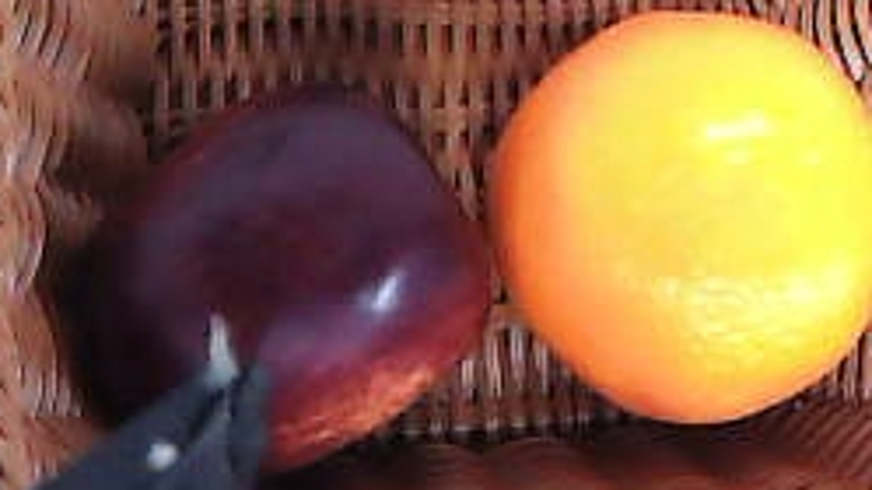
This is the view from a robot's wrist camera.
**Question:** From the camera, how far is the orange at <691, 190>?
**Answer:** 27.8 cm

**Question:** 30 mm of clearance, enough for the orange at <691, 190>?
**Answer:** no

